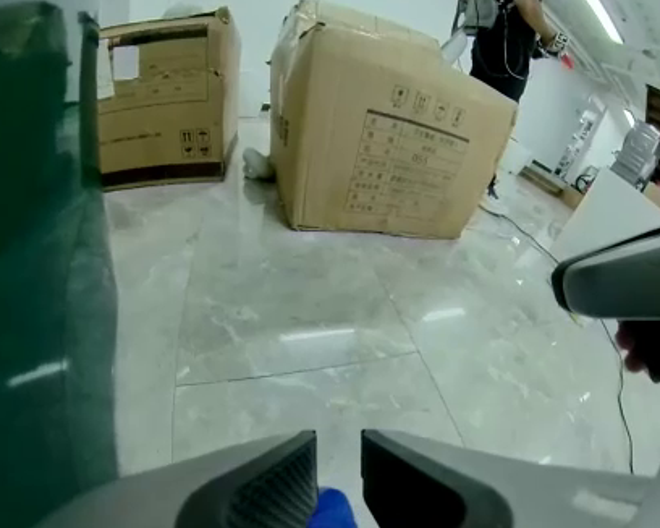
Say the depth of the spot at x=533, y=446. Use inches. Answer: roughly 10.5 inches
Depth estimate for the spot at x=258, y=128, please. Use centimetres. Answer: roughly 162.6 centimetres
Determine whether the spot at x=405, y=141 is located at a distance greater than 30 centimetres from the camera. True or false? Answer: true
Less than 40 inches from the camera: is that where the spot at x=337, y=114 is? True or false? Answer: true
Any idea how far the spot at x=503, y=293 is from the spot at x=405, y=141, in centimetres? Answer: roughly 47.1 centimetres
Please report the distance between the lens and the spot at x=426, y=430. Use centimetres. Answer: roughly 28.1 centimetres
